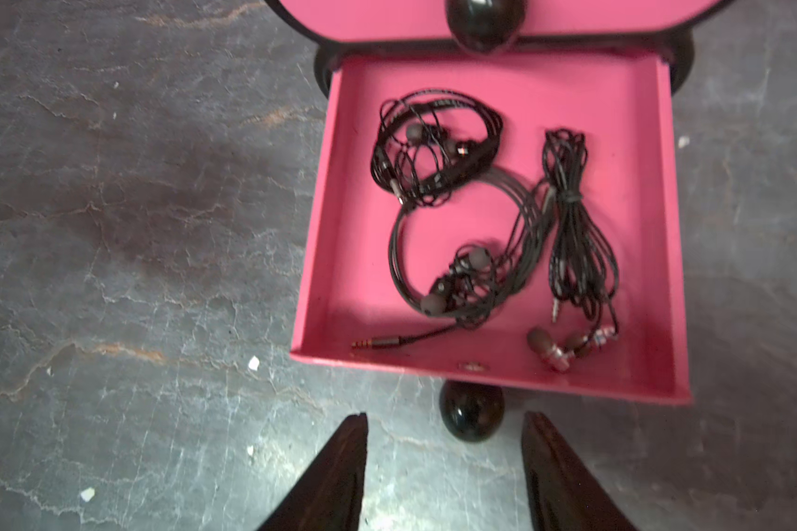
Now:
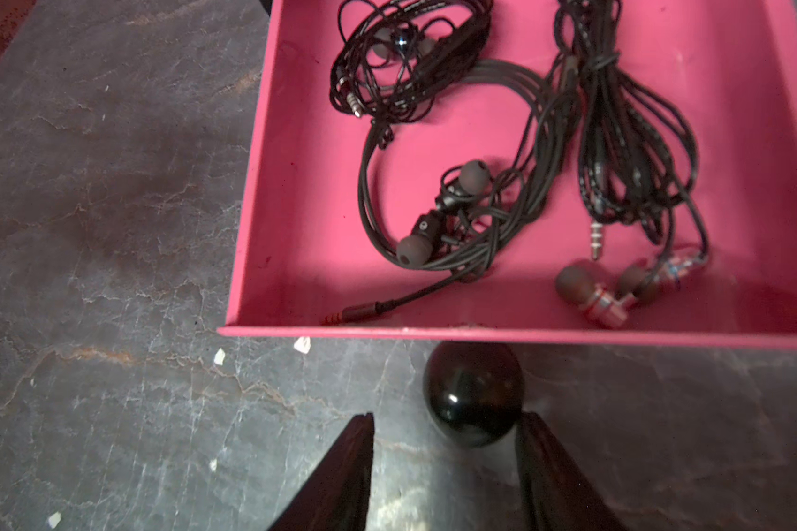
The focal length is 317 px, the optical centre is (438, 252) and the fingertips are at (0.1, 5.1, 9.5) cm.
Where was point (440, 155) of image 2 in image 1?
[452, 230]
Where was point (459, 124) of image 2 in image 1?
[468, 209]
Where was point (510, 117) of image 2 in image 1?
[504, 211]
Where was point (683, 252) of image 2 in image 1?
[605, 327]
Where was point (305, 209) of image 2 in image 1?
[343, 256]
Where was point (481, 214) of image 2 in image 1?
[481, 283]
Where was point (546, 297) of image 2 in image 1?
[520, 345]
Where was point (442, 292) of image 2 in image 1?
[449, 334]
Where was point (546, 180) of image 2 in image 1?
[528, 268]
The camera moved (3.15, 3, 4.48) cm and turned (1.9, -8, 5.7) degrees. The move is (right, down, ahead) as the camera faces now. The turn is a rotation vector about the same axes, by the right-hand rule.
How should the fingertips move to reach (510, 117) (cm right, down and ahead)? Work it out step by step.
Same point in image 1: (504, 211)
Lens distortion: small
With the camera's turn undone = (504, 211) rotated by (-1.9, 8, -5.7) degrees = (547, 211)
Disparity in y = 211 - 117 = 94 px
Pixels from centre = 211 - 252 = -41 px
Depth = (focal length * move down - pixels from centre * move ahead) / disparity = (317 * 3 - (-41) * 4.48) / 94 = (951 - (-183.68)) / 94 = 1134.68 / 94 = 12.1 cm
Right of the camera: about 2.7 cm
Down from the camera: about -4.8 cm
From the fingertips = (right, down, depth) - fingertips = (2.7, -4.8, 12.1) - (0.1, 5.1, 9.5) = (2.6, -9.9, 2.6) cm
Between the fingers? no
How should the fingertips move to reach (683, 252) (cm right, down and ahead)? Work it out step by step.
Same point in image 1: (605, 327)
Lens distortion: small, but non-square pixels can throw off triangulation
Estimated depth: about 9.5 cm
Right of the camera = (x - centre x) * depth / focal length = (683 - 438) * 9.5 / 317 = 7.3 cm
Down from the camera = (y - centre y) * depth / focal length = (252 - 252) * 9.5 / 317 = 0.0 cm
From the fingertips = (right, down, depth) - fingertips = (7.3, 0.0, 9.5) - (0.1, 5.1, 9.5) = (7.2, -5.1, 0.0) cm
Between the fingers? no
